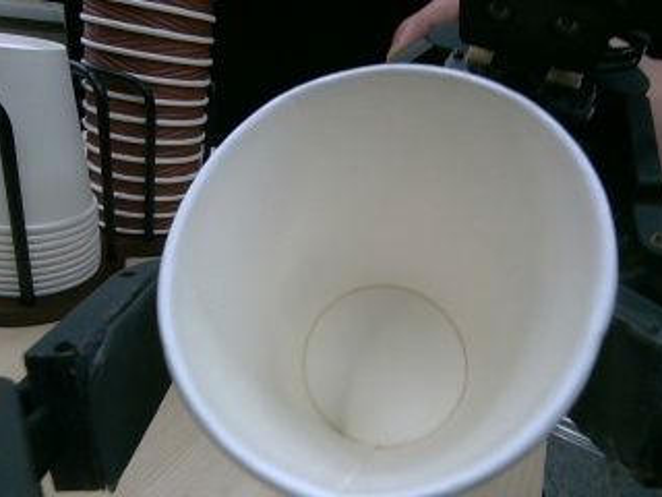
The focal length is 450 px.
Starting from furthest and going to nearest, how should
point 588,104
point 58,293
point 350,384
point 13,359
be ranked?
point 58,293, point 13,359, point 588,104, point 350,384

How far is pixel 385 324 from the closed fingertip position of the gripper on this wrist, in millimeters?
17

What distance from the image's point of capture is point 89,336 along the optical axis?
7.2 cm

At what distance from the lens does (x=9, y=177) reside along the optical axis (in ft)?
0.69

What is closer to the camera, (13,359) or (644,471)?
(644,471)

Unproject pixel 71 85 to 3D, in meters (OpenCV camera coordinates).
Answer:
(-0.141, -0.088, 0.238)

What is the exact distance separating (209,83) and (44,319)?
191 mm

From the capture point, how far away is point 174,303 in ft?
0.24

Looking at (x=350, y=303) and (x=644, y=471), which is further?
(x=350, y=303)

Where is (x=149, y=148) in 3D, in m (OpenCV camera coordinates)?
(-0.123, -0.068, 0.301)

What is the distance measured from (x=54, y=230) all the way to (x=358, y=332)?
0.20 m

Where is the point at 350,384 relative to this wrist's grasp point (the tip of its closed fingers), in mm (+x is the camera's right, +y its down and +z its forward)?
(-1, 27, 2)

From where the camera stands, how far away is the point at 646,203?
131 mm

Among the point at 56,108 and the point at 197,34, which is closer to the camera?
the point at 56,108

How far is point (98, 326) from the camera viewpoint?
0.07 m

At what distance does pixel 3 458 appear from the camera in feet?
0.18

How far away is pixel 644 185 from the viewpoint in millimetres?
130

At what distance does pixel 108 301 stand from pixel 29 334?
208 mm

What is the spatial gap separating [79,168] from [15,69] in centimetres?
6.0

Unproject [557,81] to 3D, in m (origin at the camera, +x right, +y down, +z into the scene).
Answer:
(0.077, -0.057, 0.154)

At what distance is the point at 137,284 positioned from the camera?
87mm

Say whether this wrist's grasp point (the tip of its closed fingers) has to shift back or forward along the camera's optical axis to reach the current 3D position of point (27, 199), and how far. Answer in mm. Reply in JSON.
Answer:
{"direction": "forward", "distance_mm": 115}

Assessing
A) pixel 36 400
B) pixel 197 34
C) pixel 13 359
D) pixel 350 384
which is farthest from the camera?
pixel 197 34

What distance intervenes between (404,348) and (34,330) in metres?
0.23

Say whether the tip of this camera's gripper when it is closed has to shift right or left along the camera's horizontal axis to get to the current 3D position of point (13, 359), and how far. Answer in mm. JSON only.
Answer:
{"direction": "left", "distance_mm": 170}

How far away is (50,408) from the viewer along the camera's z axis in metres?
0.07

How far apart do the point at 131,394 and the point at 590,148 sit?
0.507 ft
